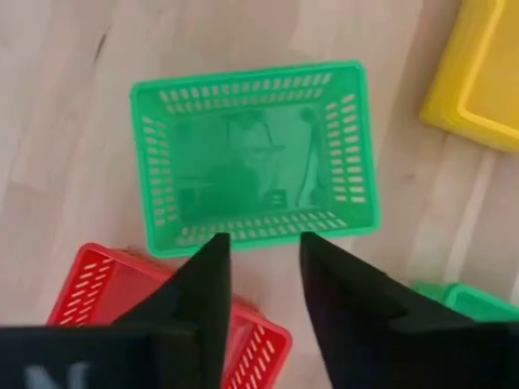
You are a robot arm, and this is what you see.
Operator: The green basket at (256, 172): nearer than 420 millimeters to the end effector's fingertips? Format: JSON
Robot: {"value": true}
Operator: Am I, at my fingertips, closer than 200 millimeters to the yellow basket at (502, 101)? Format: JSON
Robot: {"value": false}
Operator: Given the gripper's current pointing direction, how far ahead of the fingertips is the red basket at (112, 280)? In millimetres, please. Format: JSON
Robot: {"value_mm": 133}
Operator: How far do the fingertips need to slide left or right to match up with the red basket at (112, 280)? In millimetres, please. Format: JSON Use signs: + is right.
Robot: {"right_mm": -102}
